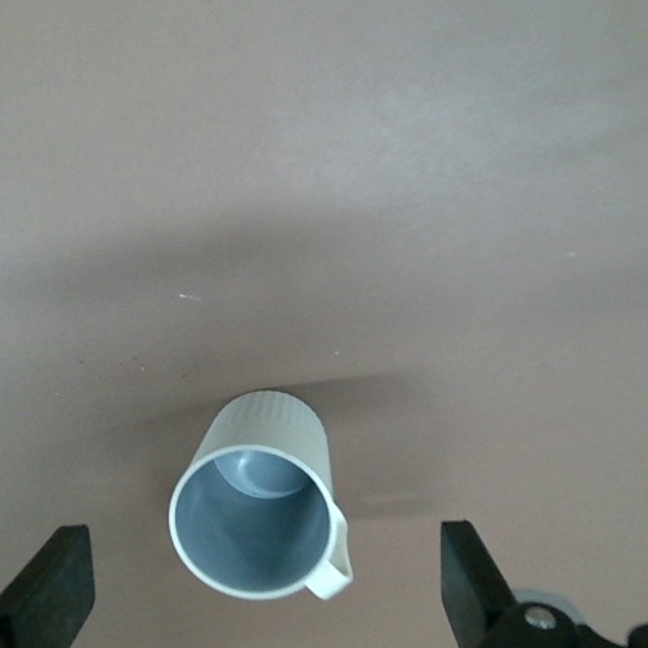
Work out how far the cup at [260, 515] is from the camera's viewpoint. Answer: Approx. 37.1 cm
Tell me which way, left or right, the TCP should go for the cup at [260, 515]. Answer: Left
